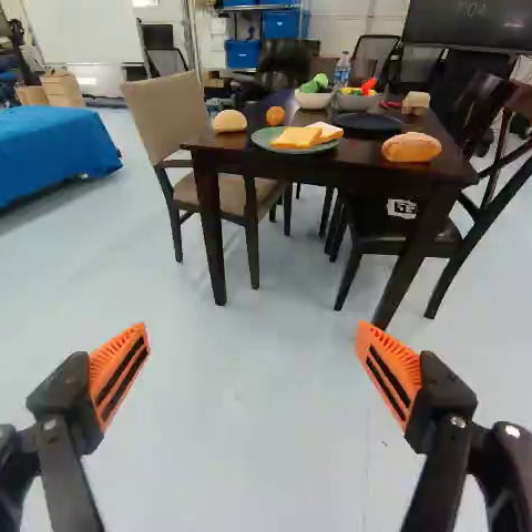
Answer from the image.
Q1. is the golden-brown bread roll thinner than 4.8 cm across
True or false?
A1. False

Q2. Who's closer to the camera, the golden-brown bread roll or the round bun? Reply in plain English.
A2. The golden-brown bread roll is closer.

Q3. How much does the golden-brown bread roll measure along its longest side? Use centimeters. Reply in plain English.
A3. I'd guess 13.5 cm.

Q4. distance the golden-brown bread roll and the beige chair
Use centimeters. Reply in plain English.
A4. They're about 91.7 cm apart.

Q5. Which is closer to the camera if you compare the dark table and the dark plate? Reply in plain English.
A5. The dark table is closer.

